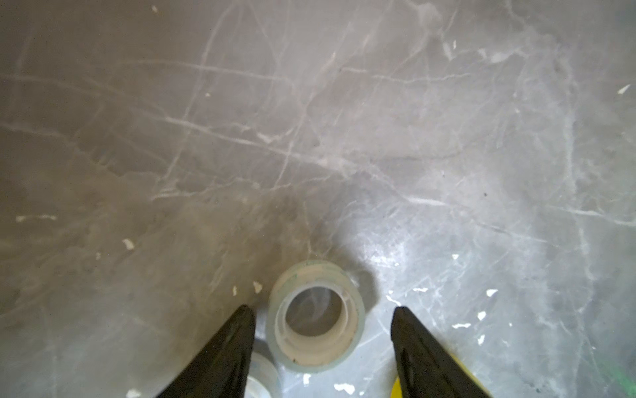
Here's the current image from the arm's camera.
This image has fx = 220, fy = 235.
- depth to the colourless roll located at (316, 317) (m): 0.10
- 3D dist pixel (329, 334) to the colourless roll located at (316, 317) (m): 0.01
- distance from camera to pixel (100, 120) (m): 0.08
